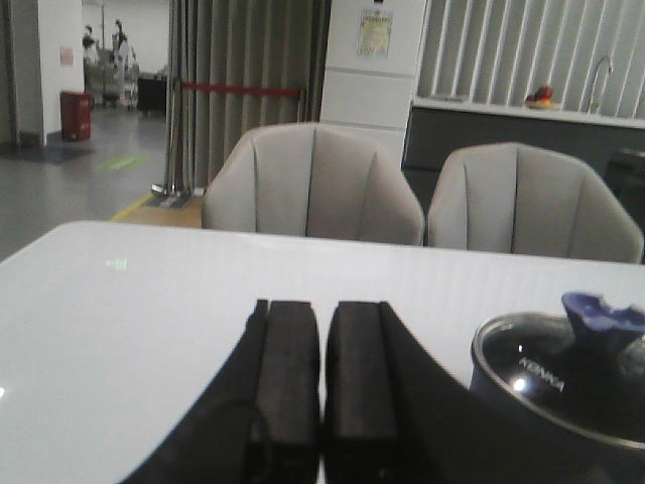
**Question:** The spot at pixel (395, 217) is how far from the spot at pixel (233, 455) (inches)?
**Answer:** Looks like 39.3 inches.

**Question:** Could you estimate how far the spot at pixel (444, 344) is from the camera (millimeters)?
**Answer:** It's about 562 millimeters away.

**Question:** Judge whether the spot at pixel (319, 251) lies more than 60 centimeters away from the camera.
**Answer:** yes

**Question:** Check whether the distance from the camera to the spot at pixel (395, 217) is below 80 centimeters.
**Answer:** no

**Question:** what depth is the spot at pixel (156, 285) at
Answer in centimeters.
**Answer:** 63.2 centimeters from the camera.

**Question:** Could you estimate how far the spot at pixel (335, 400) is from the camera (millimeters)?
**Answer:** I'd say 84 millimeters.

